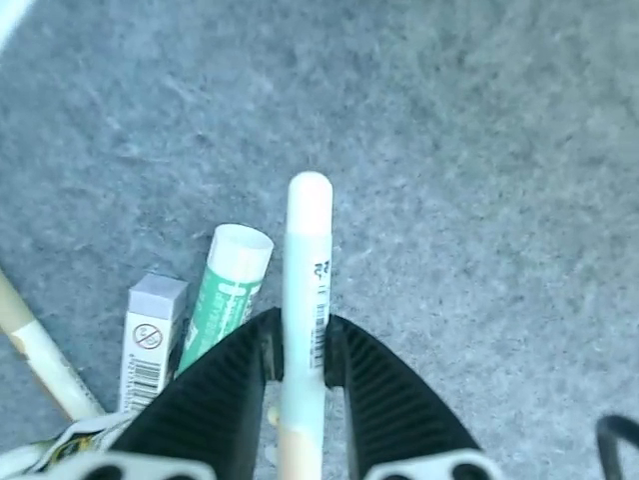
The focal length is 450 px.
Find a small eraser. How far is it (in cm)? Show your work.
Position in the image: (149, 337)
Edges: (123, 340), (177, 348)
Size in the image = sqrt((177 - 123)**2 + (348 - 340)**2) = 55 px
True size ~ 1.8 cm
Depth = focal length * true size / size in the image = 450 * 1.8 / 55 = 14.7 cm
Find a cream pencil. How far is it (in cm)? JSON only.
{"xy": [36, 361], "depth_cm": 16.7}
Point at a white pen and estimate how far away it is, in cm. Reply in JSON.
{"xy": [305, 270], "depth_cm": 11.8}
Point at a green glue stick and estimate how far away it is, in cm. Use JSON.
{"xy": [227, 289], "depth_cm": 14.8}
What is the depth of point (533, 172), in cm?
15.5
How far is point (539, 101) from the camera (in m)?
0.15
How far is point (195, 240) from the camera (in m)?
0.16
